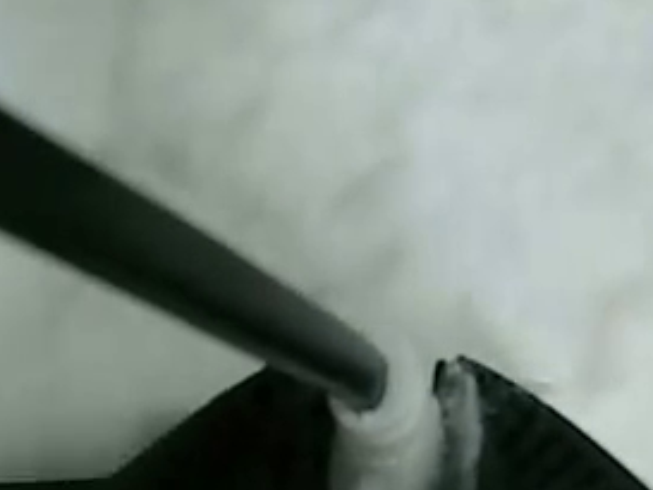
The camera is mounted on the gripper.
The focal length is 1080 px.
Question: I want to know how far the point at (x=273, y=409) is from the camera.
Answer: approx. 124 millimetres

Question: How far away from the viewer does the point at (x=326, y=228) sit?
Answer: approx. 176 millimetres

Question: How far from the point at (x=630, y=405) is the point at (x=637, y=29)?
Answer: approx. 68 millimetres

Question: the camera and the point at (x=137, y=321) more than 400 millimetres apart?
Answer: nope

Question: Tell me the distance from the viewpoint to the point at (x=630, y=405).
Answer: approx. 163 millimetres

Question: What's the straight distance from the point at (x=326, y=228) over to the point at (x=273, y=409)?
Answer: approx. 56 millimetres

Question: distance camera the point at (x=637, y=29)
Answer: approx. 187 millimetres

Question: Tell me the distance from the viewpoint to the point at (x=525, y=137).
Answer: approx. 180 millimetres

